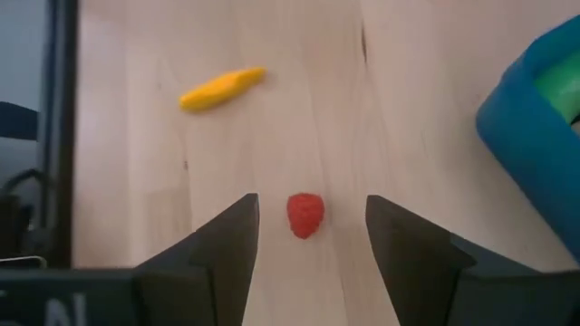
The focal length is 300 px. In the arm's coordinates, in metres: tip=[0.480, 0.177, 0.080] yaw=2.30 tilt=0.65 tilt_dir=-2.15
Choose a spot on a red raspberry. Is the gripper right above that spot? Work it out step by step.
Red raspberry: pixel (306, 215)
Going straight down, the gripper lands at: (331, 224)
Gap right in the image ≈ -0.014 m
Gap up in the image ≈ 0.004 m
Image right, in the arm's axes = (cos(yaw), sin(yaw)) = (cos(2.30), sin(2.30)) = (-0.666, 0.746)
Image up, in the arm's axes = (-sin(yaw), cos(yaw)) = (-0.746, -0.666)
Move = gap right * image right + gap up * image up = -0.014 * (-0.666, 0.746) + 0.004 * (-0.746, -0.666) = (0.006, -0.013) m
Target = tip + move = (0.480, 0.177) + (0.006, -0.013) = (0.486, 0.164) m
Length of the move = sqrt(0.006^2 + (-0.013)^2) = 0.014 m
Lined up (within 0.02 m)? 0.014 < 0.02, so yes
